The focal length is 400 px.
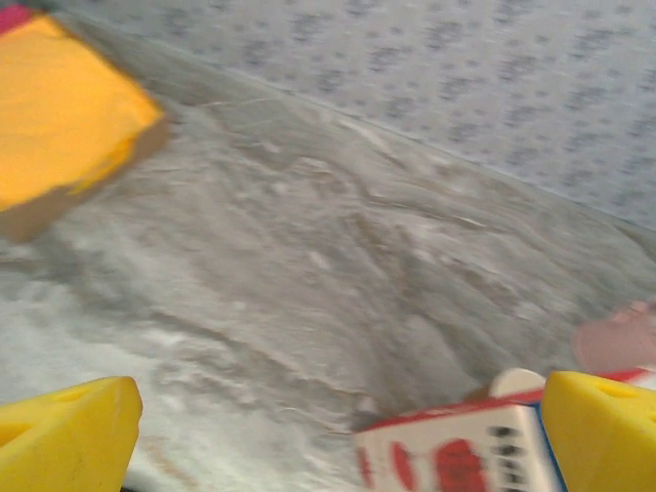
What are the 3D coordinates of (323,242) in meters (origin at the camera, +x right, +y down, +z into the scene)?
(-0.012, -0.005, 0.518)

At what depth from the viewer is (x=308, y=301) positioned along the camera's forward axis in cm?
47.5

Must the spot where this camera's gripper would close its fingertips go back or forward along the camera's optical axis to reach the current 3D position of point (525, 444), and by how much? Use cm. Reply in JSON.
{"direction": "forward", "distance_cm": 10.3}

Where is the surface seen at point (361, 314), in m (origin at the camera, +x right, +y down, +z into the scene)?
(0.034, 0.082, 0.489)

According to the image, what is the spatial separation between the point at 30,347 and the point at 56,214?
13.7cm

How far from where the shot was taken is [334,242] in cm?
52.4

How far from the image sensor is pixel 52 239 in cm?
41.5

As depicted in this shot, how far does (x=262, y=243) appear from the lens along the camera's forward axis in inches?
19.29

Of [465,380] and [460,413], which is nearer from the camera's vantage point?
[460,413]

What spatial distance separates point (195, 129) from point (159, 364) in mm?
306

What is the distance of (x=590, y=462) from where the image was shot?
77 millimetres

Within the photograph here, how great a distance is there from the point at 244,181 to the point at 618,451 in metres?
0.496

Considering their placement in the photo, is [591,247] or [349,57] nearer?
[349,57]

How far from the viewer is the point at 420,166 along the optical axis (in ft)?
2.098

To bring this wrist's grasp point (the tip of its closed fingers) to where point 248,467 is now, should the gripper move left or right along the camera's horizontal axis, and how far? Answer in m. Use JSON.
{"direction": "left", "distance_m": 0.081}

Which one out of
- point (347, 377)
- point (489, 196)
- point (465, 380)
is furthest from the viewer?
point (489, 196)

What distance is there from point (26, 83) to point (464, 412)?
1.738ft

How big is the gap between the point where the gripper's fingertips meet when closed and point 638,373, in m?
0.241

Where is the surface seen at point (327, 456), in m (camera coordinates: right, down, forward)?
(-0.006, 0.213, 0.405)

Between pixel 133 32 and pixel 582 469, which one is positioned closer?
pixel 582 469

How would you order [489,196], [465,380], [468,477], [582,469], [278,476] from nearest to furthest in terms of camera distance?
[582,469] → [468,477] → [278,476] → [465,380] → [489,196]

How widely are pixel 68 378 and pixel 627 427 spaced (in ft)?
1.402

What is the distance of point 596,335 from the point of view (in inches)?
21.45

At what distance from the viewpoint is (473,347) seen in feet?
1.697

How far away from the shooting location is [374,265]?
0.526 metres

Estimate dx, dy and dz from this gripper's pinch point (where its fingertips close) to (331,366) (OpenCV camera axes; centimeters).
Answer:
(-0.3, 9.8, 35.5)

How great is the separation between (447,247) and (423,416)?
0.317m
